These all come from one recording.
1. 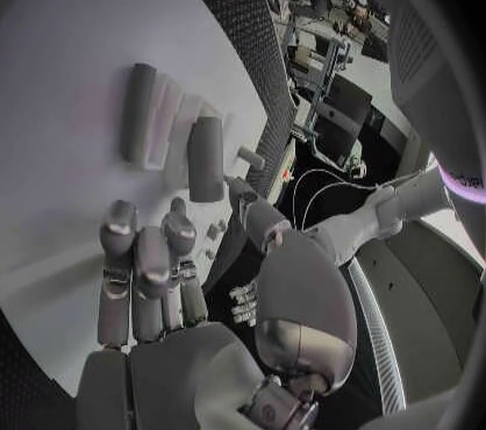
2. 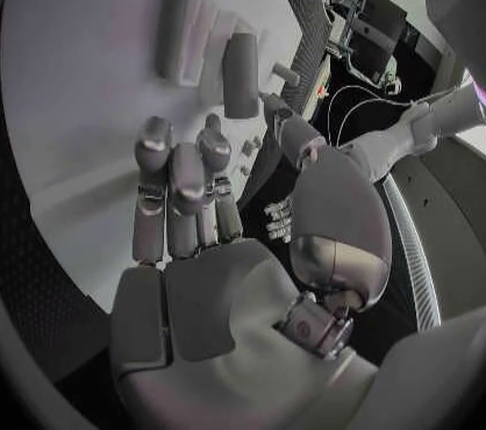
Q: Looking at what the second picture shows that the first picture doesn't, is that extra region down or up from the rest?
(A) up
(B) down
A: (B) down
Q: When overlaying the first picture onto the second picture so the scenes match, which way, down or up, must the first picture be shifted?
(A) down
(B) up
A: (B) up
